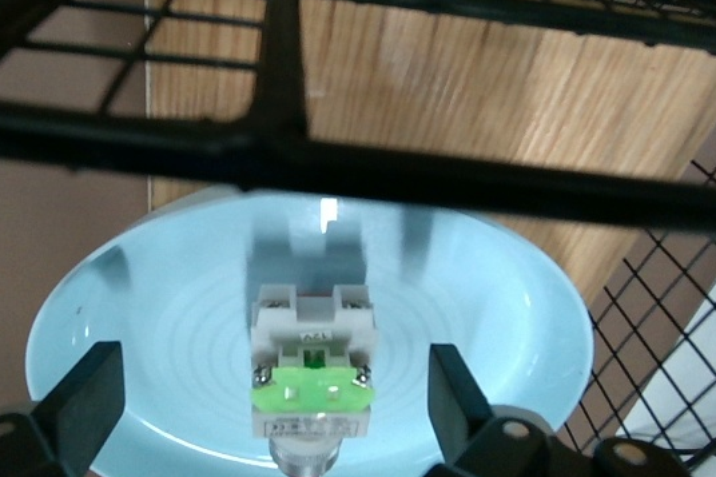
### what in-plane offset gets the end effector aligned with the plate at (452, 277) in the wrist cam view
Give it in meters. Number only. Count right and down as positive.
(+0.056, -0.030)

### Give the distance from the end effector fingertips to the bright green block at (306, 390). Give it in meters. Number only.
0.016

